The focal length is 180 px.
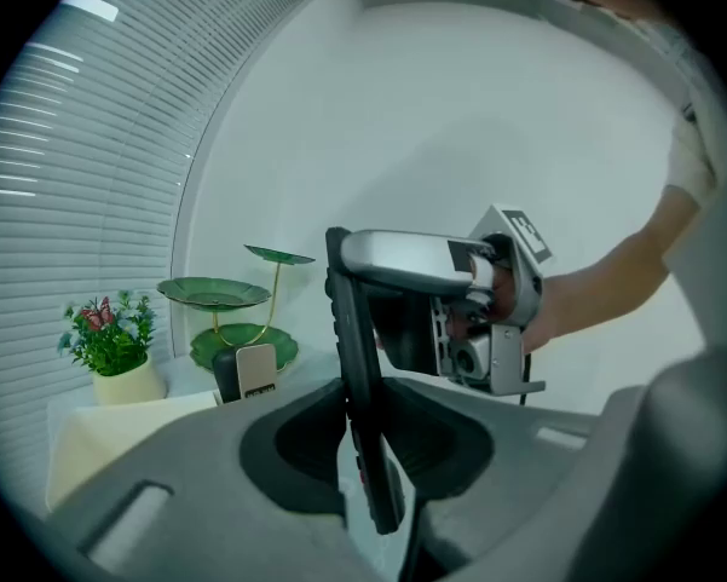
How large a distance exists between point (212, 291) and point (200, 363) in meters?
0.148

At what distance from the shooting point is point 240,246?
430mm

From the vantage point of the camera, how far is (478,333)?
4.46 inches

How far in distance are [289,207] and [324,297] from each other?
313mm

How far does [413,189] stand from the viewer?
430 mm

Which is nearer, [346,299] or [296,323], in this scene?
[346,299]

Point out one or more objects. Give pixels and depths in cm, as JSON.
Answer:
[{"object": "slim black remote control", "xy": [362, 398], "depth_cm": 9.3}]

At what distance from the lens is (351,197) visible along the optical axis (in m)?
0.477

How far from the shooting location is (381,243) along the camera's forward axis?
9.4 centimetres

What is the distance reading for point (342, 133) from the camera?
1.533 ft

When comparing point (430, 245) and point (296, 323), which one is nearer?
point (430, 245)

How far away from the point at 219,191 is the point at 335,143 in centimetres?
36.6

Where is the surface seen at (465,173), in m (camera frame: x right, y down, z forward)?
(0.262, -0.305, 0.390)

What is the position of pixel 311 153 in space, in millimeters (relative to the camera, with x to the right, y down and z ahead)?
(-169, -448, 501)

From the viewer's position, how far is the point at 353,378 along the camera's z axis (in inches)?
3.74

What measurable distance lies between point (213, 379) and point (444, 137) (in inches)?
31.70

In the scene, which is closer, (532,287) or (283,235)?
(532,287)

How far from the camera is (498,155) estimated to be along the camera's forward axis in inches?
14.07
